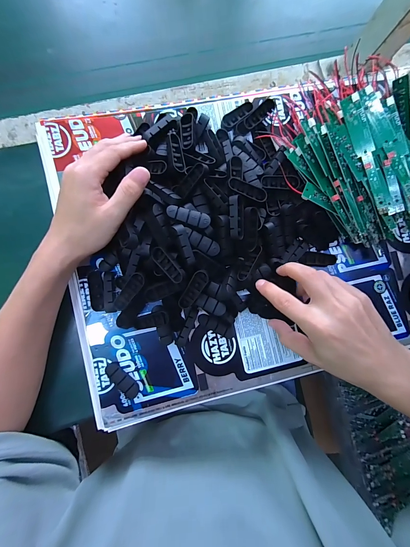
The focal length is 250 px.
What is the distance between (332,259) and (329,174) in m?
0.105

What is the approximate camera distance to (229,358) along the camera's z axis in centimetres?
31.0

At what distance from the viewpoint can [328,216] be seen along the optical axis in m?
0.315

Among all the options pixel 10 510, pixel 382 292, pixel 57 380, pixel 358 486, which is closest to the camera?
pixel 10 510

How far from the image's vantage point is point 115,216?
25.3 cm

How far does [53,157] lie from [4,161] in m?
0.071

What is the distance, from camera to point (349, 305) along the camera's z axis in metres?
0.243

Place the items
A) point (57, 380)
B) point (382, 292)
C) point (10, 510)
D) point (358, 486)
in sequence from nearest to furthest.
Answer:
point (10, 510), point (57, 380), point (382, 292), point (358, 486)

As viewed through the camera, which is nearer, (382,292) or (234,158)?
(234,158)

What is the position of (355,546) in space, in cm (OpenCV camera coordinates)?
(14.1, 25.6, 23.2)

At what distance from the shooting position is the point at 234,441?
0.375 meters

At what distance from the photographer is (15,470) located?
243 mm

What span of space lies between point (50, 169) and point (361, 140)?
378 millimetres

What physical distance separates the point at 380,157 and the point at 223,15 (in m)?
0.629

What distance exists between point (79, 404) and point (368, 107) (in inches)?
19.24

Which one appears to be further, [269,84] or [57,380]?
[269,84]

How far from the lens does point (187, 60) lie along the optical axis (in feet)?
2.204

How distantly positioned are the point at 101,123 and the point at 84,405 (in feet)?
1.147

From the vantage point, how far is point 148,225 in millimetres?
277

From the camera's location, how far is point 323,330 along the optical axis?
23.7cm

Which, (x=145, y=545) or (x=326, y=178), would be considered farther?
(x=326, y=178)

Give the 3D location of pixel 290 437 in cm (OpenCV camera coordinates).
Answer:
(12.6, 24.1, 36.5)

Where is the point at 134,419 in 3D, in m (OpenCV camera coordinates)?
(-0.083, 0.172, 0.291)
